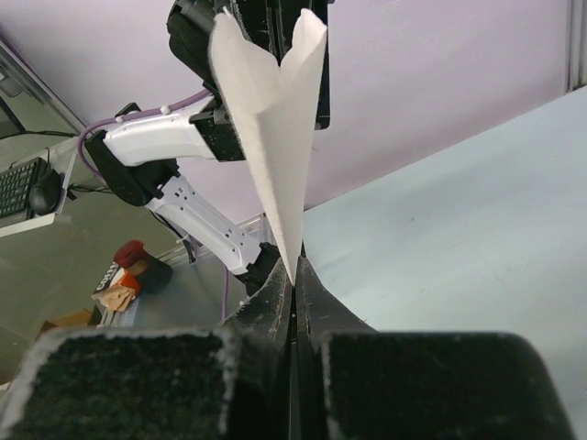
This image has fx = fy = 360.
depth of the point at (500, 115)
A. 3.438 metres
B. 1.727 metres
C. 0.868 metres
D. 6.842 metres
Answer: C
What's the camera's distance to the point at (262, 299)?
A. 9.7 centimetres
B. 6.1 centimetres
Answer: A
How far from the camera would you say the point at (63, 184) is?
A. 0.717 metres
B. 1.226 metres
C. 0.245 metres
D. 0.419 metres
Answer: A
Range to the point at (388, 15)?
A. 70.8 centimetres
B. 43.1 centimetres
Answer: A
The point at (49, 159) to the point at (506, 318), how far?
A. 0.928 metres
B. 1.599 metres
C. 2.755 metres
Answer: A
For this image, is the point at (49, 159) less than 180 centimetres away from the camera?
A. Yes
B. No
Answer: A
